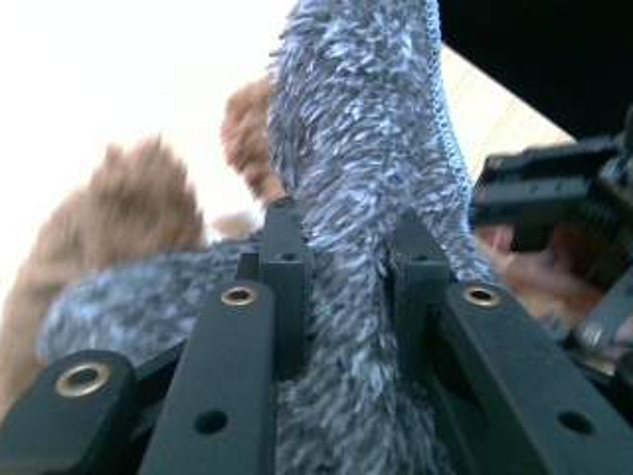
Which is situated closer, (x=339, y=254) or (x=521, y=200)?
(x=339, y=254)

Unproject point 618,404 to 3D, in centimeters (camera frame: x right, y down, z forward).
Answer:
(4.3, 2.4, 6.1)

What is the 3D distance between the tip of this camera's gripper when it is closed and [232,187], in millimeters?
164

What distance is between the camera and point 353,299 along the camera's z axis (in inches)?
3.36

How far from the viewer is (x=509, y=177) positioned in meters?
0.20

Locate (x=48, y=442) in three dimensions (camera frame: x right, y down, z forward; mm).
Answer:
(-31, 24, 49)

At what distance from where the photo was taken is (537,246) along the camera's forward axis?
21.1 centimetres

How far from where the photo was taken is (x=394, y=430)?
78 millimetres

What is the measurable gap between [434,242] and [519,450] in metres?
0.04

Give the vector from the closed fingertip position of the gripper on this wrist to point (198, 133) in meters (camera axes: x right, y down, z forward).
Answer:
(-0.078, -0.062, 0.165)

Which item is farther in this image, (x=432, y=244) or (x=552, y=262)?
(x=552, y=262)

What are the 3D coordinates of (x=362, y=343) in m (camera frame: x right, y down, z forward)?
(0.009, 0.020, 0.082)

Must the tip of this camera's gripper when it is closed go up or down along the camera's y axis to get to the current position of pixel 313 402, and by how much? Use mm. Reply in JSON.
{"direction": "down", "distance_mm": 36}

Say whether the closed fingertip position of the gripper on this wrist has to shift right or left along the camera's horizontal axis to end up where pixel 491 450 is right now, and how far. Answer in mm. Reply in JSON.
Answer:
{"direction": "right", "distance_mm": 20}

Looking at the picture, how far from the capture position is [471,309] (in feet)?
0.23

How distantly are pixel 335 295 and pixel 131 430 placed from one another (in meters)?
0.04

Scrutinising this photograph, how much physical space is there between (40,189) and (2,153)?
0.100 ft

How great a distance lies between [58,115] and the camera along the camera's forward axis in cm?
24.8

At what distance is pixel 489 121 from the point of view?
37.7 cm

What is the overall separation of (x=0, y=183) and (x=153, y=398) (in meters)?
0.21

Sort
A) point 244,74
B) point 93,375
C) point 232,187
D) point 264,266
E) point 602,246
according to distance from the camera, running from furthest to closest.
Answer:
point 244,74 → point 232,187 → point 602,246 → point 264,266 → point 93,375

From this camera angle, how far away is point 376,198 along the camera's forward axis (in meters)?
0.09

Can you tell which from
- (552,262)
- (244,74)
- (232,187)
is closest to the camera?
(552,262)

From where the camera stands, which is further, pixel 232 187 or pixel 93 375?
pixel 232 187

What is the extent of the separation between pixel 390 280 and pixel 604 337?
11.6 cm

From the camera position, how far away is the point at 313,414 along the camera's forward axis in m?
0.08

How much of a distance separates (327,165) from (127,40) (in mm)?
267
